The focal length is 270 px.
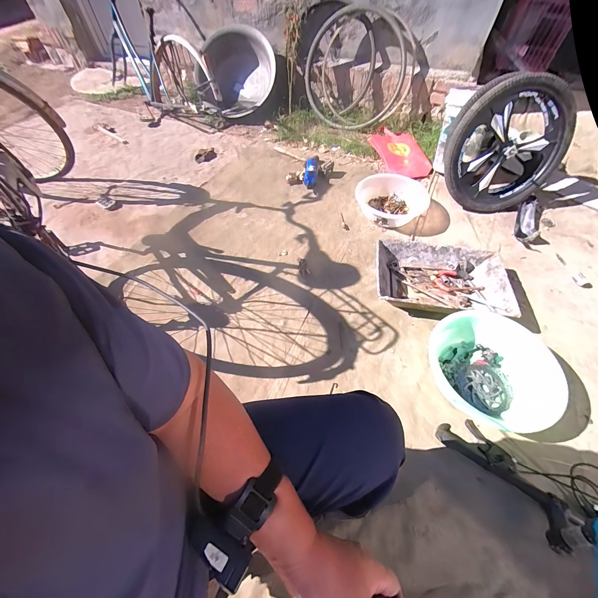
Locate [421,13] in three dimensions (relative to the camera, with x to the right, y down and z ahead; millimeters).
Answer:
(583, -1362, 1275)

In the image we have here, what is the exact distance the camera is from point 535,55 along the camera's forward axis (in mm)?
1619

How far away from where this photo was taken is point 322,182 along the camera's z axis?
1419 mm

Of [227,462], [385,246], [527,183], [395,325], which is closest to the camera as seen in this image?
[227,462]

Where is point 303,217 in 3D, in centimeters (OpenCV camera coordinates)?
(2.1, -39.4, 129.9)

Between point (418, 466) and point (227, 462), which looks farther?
point (418, 466)

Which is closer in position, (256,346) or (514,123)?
(256,346)

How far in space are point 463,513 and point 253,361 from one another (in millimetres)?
703

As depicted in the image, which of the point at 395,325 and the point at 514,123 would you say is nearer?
the point at 395,325

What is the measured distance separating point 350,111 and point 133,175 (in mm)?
1370

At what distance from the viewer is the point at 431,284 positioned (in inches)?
41.09

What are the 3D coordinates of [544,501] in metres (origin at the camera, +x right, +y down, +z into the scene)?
(0.595, 0.492, 0.649)

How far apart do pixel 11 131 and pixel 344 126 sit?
176.2 cm

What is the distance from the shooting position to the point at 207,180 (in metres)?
1.492

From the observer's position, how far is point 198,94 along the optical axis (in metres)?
1.855

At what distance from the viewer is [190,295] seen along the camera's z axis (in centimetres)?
108.0

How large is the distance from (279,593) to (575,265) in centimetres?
147.6

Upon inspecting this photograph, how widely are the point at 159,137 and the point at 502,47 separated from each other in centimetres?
225.4

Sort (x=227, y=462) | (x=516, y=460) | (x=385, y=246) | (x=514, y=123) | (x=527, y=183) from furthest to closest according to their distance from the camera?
(x=514, y=123) > (x=527, y=183) > (x=385, y=246) > (x=516, y=460) > (x=227, y=462)

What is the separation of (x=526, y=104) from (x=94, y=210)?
238.1 cm

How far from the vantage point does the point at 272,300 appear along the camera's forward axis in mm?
1047

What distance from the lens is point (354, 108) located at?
64.45 inches

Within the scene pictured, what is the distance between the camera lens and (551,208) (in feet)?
4.119
